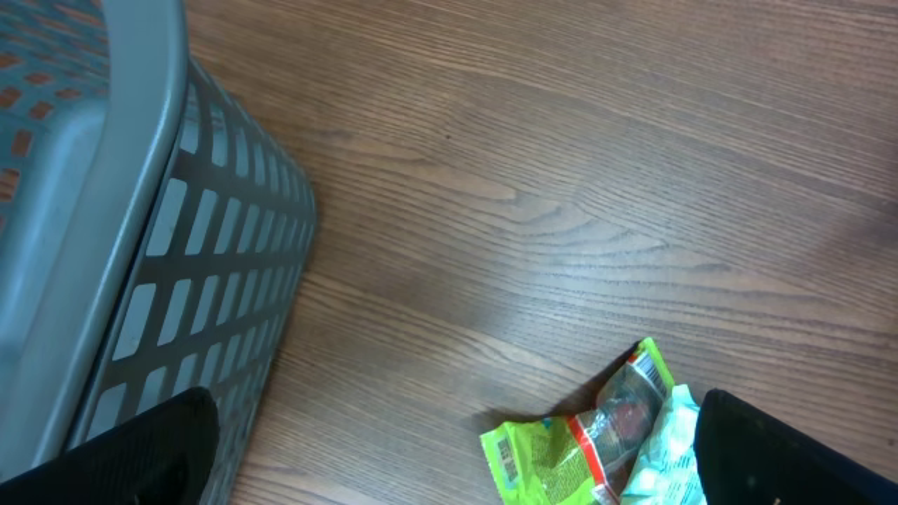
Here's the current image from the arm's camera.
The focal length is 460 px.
How would you describe where the packet @ x=559, y=458 is, relative to the fingers, on all three gripper axes?
Should be 7.9 cm right, 20.8 cm down and 16.3 cm forward.

You're trying to reach the grey slatted basket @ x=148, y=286. Move left or right?
That's left.

What's the along-axis gap between the gripper tips and the grey slatted basket?
5.9 cm ahead.

